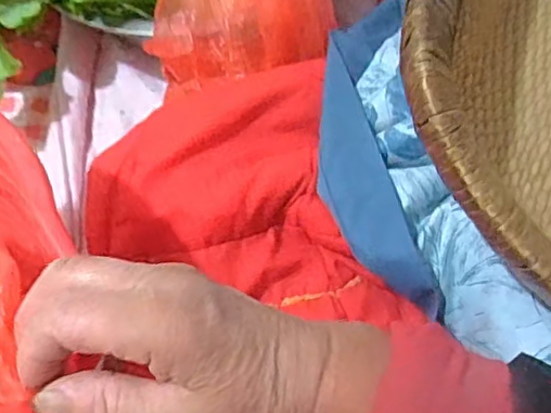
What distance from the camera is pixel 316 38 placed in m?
0.490

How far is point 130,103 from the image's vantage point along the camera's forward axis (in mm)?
612

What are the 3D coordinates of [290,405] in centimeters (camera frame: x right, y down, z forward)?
(0.6, 7.8, 24.4)

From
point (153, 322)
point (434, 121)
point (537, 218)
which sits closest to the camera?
point (153, 322)

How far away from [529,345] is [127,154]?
0.302m

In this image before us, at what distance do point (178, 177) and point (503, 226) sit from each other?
240 mm

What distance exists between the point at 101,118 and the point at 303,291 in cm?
27.4

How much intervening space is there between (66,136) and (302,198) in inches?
9.97

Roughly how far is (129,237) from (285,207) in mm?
107

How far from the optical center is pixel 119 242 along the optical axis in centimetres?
45.0

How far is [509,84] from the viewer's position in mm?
461

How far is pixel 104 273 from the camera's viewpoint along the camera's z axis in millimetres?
255

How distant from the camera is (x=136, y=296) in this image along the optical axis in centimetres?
23.9

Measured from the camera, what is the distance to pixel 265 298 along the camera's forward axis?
0.456 meters

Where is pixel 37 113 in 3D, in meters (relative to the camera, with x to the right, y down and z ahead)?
(-0.219, -0.087, 0.629)

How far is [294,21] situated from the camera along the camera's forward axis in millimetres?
482

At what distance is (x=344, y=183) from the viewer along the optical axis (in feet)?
1.367

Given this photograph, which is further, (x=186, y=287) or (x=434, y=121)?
(x=434, y=121)

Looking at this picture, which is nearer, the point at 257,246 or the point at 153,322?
the point at 153,322

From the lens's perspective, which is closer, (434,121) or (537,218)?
(434,121)

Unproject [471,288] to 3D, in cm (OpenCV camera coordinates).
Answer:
(12.3, 5.2, 38.1)

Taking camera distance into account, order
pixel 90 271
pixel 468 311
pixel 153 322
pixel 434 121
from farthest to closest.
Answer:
pixel 468 311
pixel 434 121
pixel 90 271
pixel 153 322

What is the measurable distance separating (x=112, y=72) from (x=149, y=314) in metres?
0.446
